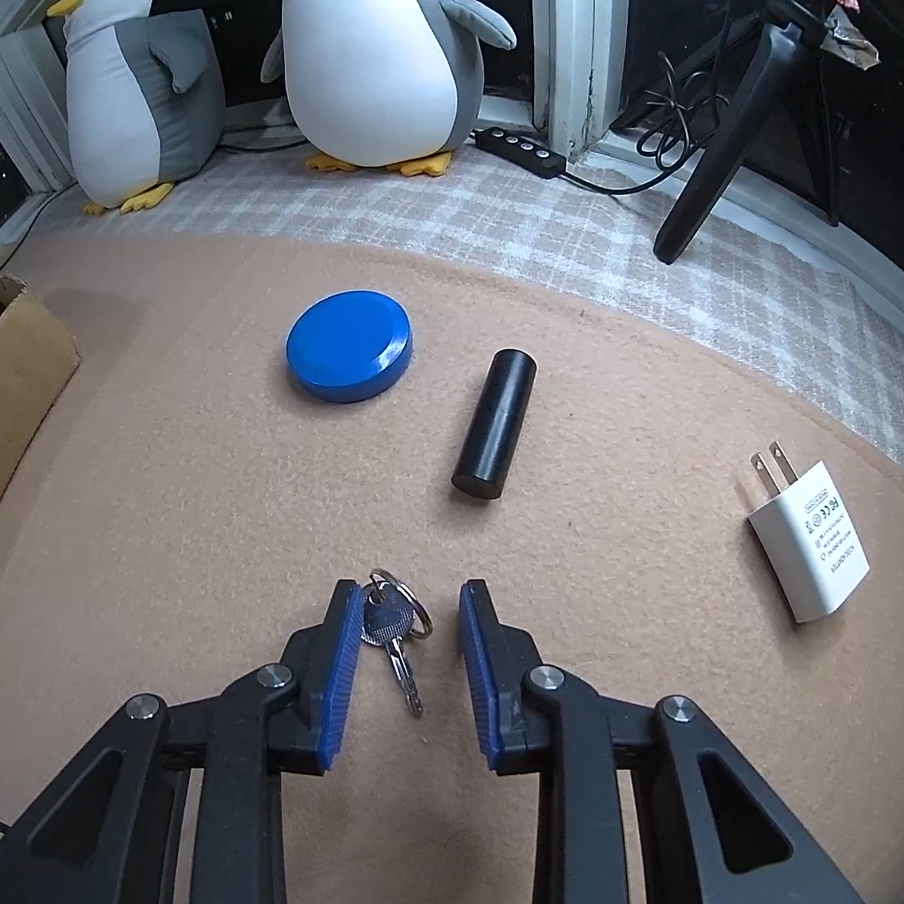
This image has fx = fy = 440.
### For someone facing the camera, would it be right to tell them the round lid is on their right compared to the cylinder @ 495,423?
yes

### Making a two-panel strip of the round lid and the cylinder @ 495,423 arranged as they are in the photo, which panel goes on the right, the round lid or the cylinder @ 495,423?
the cylinder

